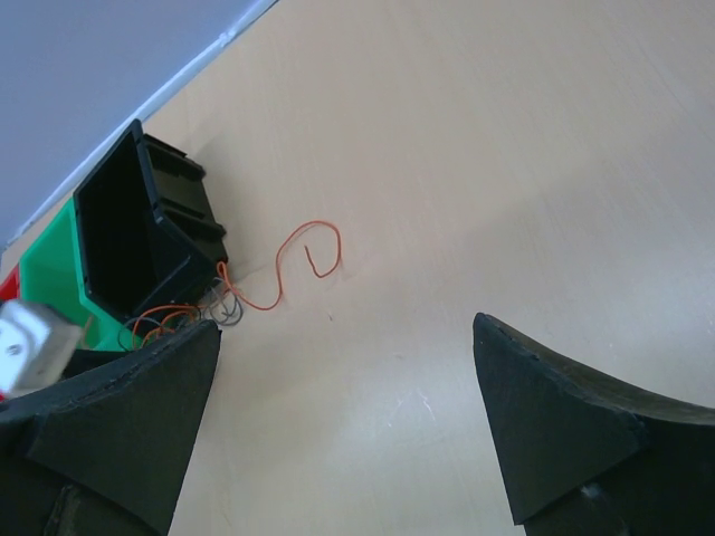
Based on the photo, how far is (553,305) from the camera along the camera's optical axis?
0.259 m

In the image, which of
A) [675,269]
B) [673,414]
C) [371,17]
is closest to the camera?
[673,414]

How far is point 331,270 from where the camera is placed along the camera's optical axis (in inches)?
13.93

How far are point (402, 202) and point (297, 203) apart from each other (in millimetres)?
106

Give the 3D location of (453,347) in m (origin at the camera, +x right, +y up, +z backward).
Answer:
(0.060, -0.050, -0.286)

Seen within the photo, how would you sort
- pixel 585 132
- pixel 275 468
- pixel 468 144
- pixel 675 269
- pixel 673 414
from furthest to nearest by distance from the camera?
pixel 275 468, pixel 468 144, pixel 585 132, pixel 675 269, pixel 673 414

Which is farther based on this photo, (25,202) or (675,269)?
(25,202)

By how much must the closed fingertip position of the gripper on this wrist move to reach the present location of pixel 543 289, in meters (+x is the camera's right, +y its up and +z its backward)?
(0.115, 0.008, -0.115)

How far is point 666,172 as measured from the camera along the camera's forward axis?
0.795 feet

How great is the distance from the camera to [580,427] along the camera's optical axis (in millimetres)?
77

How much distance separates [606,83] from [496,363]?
23.5 cm

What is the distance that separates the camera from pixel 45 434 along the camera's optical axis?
2.67 inches

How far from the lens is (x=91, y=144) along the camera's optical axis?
0.637 metres

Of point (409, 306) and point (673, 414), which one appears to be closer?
point (673, 414)

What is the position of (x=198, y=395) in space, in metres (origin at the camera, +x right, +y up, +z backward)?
(-0.048, -0.037, -0.130)

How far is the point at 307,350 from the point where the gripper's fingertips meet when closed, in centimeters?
20.8

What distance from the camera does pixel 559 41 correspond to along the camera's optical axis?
0.965ft

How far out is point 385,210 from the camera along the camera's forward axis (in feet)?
1.112

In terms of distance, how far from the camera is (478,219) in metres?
0.297

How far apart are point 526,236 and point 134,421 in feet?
0.803

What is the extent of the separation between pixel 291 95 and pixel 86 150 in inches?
15.61

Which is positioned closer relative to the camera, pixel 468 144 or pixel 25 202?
pixel 468 144

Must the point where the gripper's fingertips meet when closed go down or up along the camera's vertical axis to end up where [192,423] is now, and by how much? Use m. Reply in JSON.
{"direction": "down", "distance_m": 0.024}

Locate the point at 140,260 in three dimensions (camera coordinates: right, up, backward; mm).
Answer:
(-239, 11, -477)

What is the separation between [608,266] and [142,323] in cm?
39.0

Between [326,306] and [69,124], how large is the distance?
50.3 centimetres

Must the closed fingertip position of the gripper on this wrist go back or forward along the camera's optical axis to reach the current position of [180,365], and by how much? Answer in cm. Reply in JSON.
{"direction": "back", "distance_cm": 3.2}
